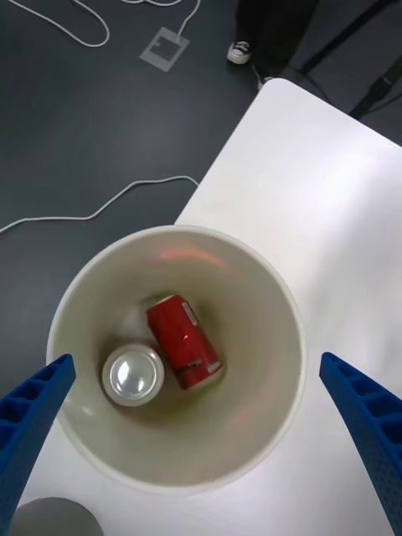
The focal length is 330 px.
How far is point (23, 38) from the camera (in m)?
1.42
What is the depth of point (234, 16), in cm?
160.5
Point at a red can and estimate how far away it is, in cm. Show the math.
Position in the image: (176, 328)
Edges: (162, 301), (205, 382)
Span in pixels = sqrt((205 - 162)^2 + (382 - 301)^2) = 92 px
Actual span ≈ 11.8 cm
Distance from the camera = focal length * actual span / span in pixels = 330 * 11.8 / 92 = 42.3 cm
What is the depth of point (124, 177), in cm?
134.4
